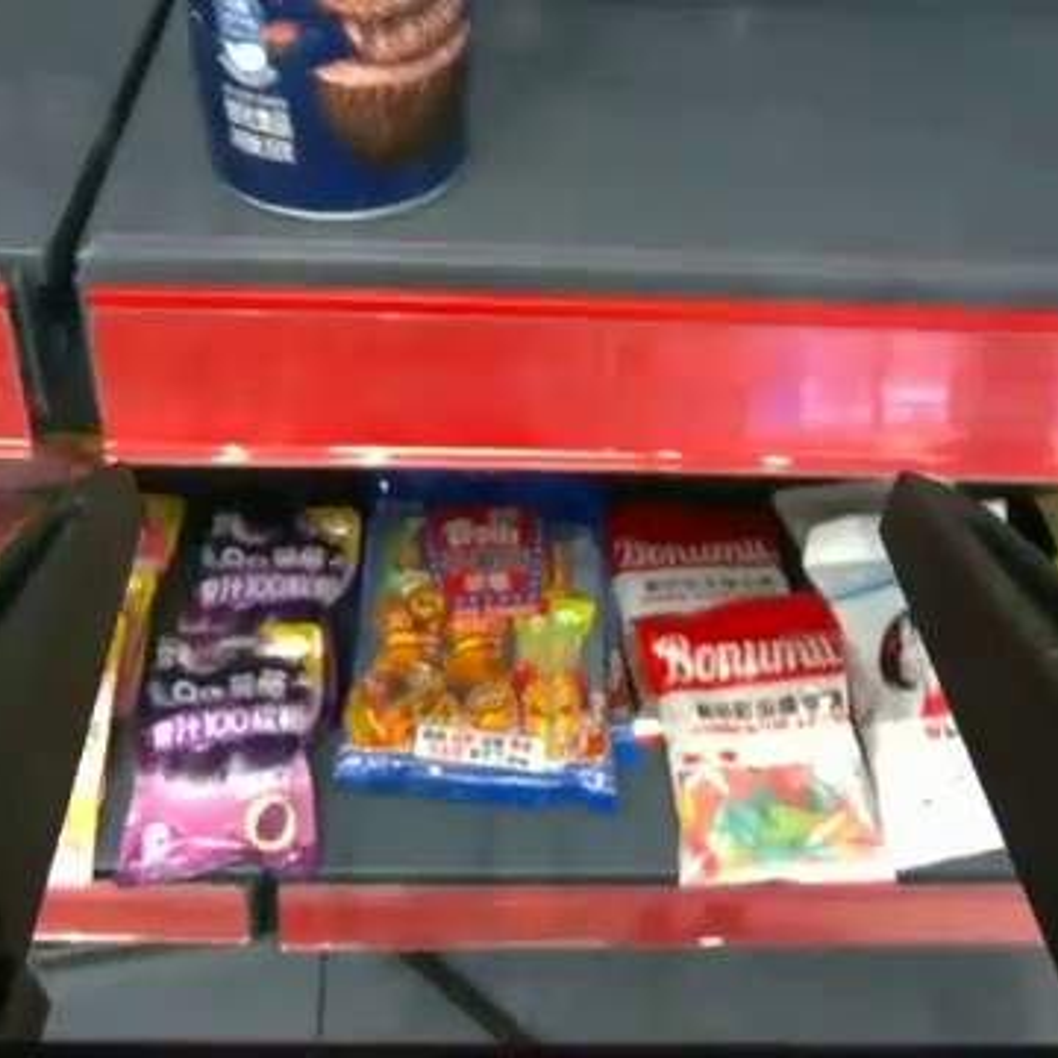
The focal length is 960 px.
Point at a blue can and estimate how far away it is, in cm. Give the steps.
Position in the image: (333, 74)
Edge pixels: (204, 110), (465, 110)
Size in pixels = 465 − 204 = 261 px
Real size ≈ 5.9 cm
Distance = focal length × real size ÷ size in pixels = 960 × 5.9 ÷ 261 = 21.7 cm
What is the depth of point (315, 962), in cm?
80.5
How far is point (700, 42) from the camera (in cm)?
28.4
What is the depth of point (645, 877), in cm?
51.7
